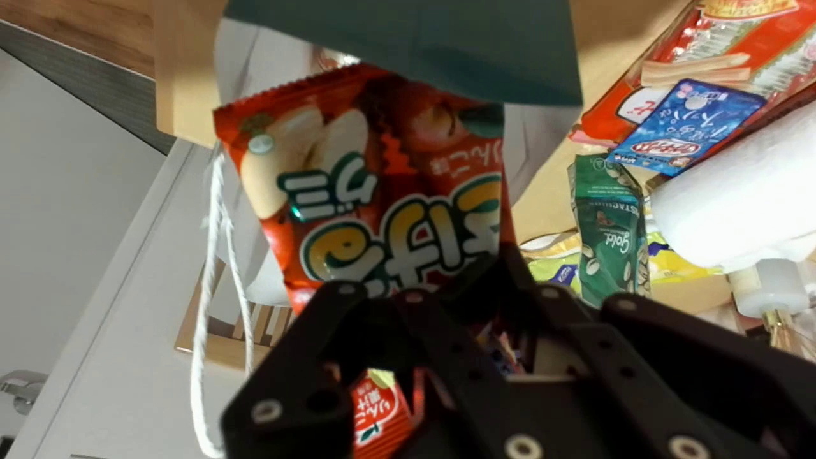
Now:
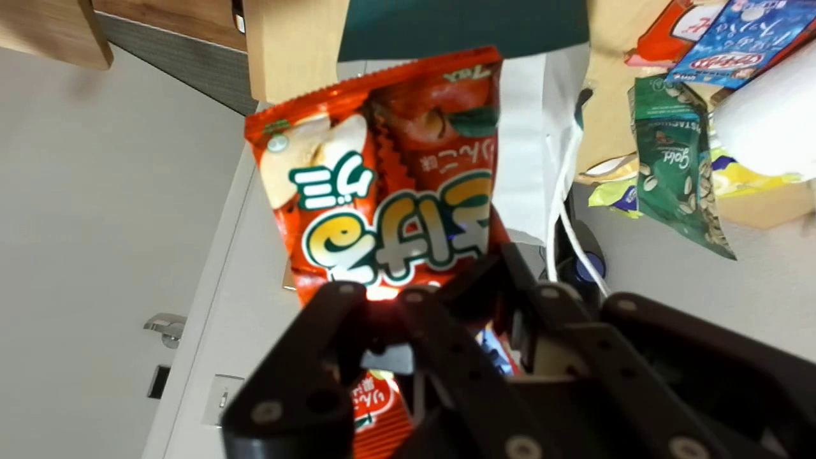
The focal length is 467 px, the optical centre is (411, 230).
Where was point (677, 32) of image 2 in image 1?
[622, 112]
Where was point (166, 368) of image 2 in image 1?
[9, 439]
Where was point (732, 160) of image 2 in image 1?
[663, 247]
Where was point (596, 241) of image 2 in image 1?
hidden
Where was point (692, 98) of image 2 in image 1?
[630, 181]
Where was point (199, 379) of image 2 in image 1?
out of view
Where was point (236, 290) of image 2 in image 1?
[116, 348]
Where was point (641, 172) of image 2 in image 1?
[584, 254]
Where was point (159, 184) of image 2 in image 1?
[43, 216]
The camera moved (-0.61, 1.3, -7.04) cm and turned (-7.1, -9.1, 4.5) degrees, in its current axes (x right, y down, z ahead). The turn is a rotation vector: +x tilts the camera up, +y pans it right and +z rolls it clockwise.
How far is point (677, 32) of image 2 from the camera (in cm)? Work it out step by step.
Same point in image 1: (622, 112)
Lens distortion: small
With the camera's turn undone = (622, 112) rotated by (7.1, 9.1, -4.5) degrees = (717, 12)
Shift in x = 717 - 677 = 40 px
Pixels from centre = 717 - 411 = 306 px
Depth = (focal length × move right - pixels from centre × move ahead) / shift = (467 × (-0.61) - 306 × (-7.04)) / 40 = (-284.87 - (-2154.24)) / 40 = 1869.37 / 40 = 46.7 cm
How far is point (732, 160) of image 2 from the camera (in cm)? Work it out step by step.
Same point in image 1: (663, 247)
Lens distortion: small
With the camera's turn undone = (663, 247) rotated by (7.1, 9.1, -4.5) degrees = (769, 162)
Shift in x = 769 - 732 = 37 px
Pixels from centre = 769 - 411 = 358 px
Depth = (focal length × move right - pixels from centre × move ahead) / shift = (467 × (-0.61) - 358 × (-7.04)) / 37 = (-284.87 - (-2520.32)) / 37 = 2235.45 / 37 = 60.4 cm
